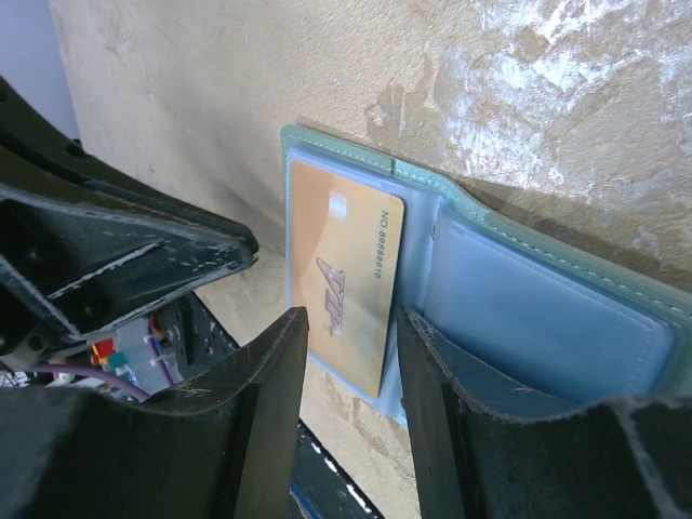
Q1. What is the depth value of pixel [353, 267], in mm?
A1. 153 millimetres

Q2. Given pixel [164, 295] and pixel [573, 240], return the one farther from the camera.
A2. Pixel [164, 295]

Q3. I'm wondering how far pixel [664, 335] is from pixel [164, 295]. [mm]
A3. 167 millimetres

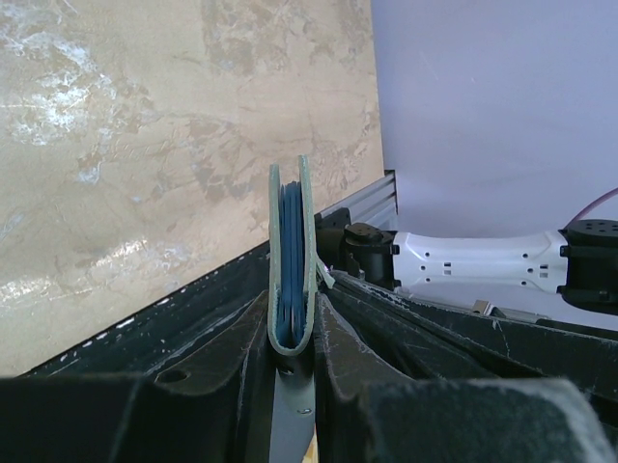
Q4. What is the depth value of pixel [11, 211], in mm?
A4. 288 millimetres

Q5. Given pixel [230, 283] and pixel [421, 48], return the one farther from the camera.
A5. Pixel [421, 48]

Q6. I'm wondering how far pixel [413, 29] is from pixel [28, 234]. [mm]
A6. 655 millimetres

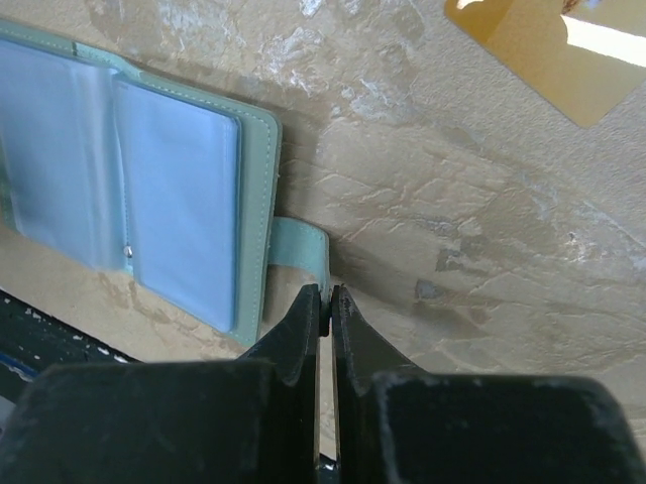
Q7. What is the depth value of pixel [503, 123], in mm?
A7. 118 millimetres

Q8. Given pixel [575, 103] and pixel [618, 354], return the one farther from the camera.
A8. Pixel [618, 354]

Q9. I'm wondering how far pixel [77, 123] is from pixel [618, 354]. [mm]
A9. 223 millimetres

